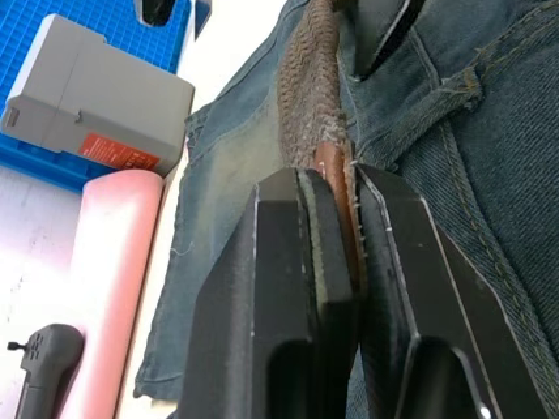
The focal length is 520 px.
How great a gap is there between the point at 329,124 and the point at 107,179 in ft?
1.620

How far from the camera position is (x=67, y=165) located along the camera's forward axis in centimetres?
56.8

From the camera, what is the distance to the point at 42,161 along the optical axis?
0.559 meters

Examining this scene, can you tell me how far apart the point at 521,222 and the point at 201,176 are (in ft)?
1.064

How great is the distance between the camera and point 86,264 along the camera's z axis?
51.5cm

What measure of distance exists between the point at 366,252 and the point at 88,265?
486 millimetres

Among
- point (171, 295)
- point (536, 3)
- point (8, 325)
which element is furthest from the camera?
point (8, 325)

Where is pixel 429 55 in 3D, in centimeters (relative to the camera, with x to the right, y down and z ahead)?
(6.4, -6.6, 21.6)

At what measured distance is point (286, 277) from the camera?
2.48 inches

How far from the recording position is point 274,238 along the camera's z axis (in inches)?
2.67

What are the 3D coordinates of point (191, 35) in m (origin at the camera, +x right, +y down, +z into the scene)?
(-0.127, -0.248, 0.720)

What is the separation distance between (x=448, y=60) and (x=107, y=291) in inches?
15.34

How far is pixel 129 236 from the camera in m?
0.515

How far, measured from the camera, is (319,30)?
0.133 m

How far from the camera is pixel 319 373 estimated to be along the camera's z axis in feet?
0.208

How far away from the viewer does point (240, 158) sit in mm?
391

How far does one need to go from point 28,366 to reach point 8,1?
0.410 meters

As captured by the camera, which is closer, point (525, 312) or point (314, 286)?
point (314, 286)

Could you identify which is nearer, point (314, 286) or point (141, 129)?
point (314, 286)

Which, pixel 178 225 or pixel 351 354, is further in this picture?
pixel 178 225

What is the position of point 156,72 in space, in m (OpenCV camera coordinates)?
(-0.140, -0.154, 0.572)

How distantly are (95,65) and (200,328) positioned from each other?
0.524 metres

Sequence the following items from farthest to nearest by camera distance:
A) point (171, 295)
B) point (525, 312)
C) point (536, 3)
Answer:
point (171, 295)
point (536, 3)
point (525, 312)
